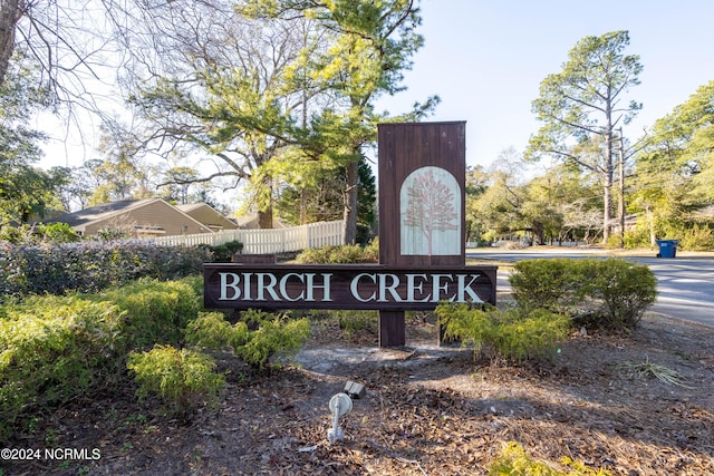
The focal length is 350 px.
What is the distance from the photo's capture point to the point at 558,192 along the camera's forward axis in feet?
89.7

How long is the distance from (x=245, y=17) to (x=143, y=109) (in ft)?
9.59

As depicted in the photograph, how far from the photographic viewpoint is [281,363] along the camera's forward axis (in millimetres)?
2820

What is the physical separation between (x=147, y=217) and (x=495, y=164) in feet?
89.0

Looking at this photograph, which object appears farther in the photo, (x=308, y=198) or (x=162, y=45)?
(x=308, y=198)

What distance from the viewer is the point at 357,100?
411 inches

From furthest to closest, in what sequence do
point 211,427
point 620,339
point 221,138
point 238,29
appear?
1. point 221,138
2. point 238,29
3. point 620,339
4. point 211,427

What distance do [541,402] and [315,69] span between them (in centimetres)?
1061

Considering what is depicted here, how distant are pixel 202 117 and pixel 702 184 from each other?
2302 centimetres

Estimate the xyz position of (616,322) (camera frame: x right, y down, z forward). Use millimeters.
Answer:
(2794, 913, 3770)

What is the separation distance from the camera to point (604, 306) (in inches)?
151

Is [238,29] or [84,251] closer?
[84,251]

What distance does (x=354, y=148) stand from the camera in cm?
988

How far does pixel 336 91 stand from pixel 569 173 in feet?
72.8

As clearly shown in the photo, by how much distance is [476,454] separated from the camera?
178cm

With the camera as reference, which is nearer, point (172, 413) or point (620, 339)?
point (172, 413)

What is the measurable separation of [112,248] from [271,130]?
5.71 m

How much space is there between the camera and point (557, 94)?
2205 centimetres

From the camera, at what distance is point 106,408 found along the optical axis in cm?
227

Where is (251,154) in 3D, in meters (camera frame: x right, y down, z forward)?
(-5.09, -4.04, 16.89)

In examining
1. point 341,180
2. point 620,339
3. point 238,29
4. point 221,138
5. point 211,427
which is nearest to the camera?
point 211,427

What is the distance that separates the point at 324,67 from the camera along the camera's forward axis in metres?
10.4

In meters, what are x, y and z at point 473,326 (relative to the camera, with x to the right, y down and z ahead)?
(0.91, 0.69, 2.72)
